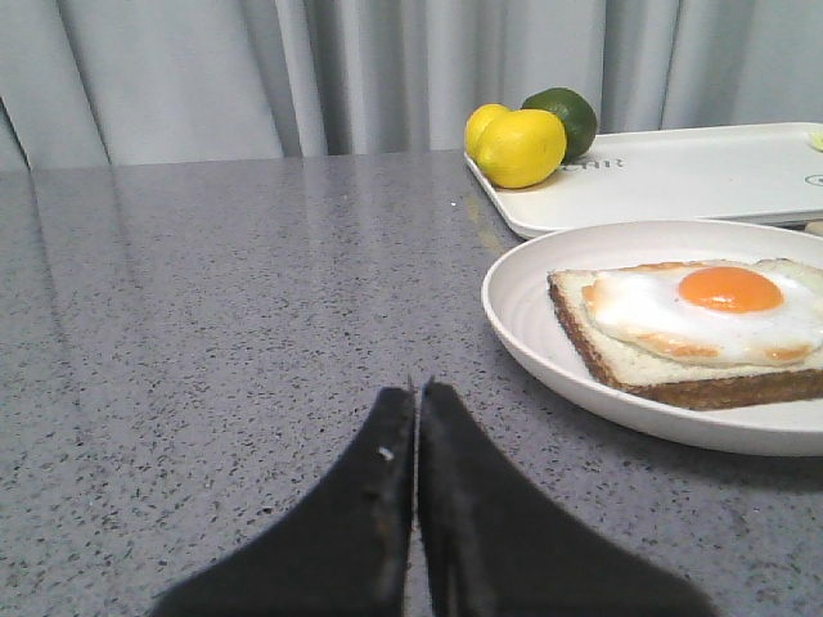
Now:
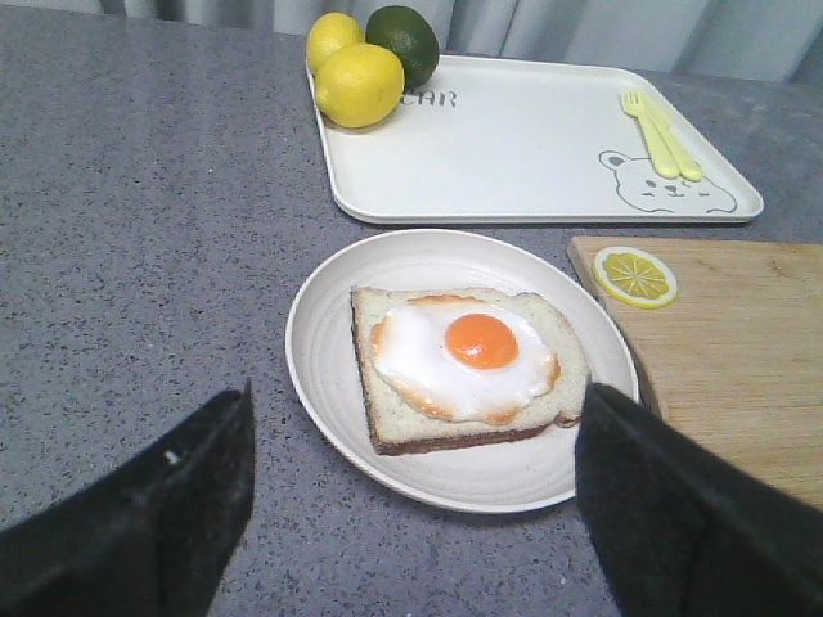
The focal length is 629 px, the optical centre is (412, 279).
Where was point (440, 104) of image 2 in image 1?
[606, 167]
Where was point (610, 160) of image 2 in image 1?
[819, 180]
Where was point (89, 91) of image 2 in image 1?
[274, 197]
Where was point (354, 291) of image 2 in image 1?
[551, 274]
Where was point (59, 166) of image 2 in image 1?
[248, 239]
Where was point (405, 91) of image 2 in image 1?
[567, 163]
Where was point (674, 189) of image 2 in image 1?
out of view
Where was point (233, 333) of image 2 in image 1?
[421, 330]
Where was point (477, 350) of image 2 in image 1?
[728, 297]
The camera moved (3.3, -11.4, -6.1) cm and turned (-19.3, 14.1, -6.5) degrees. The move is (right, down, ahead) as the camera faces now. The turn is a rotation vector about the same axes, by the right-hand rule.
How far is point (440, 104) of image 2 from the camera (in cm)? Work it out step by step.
In image 1: (606, 167)
Lens distortion: small
Corrected for the turn = (606, 167) rotated by (19.3, -14.1, 6.5) degrees = (482, -47)
Shift in y = -47 - 104 = -151 px
Pixels from centre = -47 - 279 = -326 px
Depth = (focal length * move down - pixels from centre * move ahead) / shift = (629 * (-11.4) - (-326) * (-6.1)) / (-151) = (-7170.6 - 1988.6) / (-151) = -9159.2 / (-151) = 60.7 cm
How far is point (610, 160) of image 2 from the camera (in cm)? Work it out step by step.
In image 1: (819, 180)
Lens distortion: small
Corrected for the turn = (819, 180) rotated by (19.3, -14.1, 6.5) degrees = (673, 9)
Shift in y = 9 - 160 = -151 px
Pixels from centre = 9 - 279 = -270 px
Depth = (focal length * move down - pixels from centre * move ahead) / shift = (629 * (-11.4) - (-270) * (-6.1)) / (-151) = (-7170.6 - 1647) / (-151) = -8817.6 / (-151) = 58.4 cm
